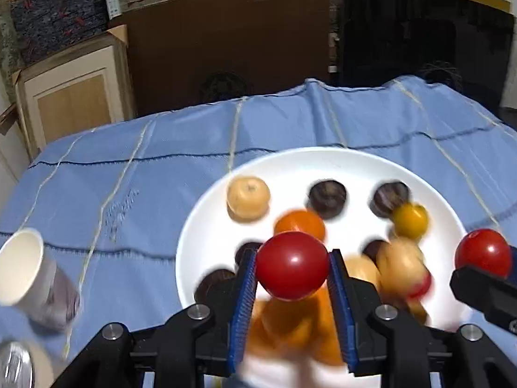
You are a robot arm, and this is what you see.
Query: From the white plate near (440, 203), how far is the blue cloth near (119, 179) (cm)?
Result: From the white plate near (440, 203) to the blue cloth near (119, 179) it is 39.3cm.
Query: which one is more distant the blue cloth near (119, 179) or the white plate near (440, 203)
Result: For the blue cloth near (119, 179) versus the white plate near (440, 203), the deeper object is the blue cloth.
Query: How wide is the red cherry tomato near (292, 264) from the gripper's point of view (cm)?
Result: The physical width of the red cherry tomato near (292, 264) comes out to 2.8cm.
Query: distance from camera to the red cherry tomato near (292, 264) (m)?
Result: The z-distance from the camera to the red cherry tomato near (292, 264) is 0.103m.
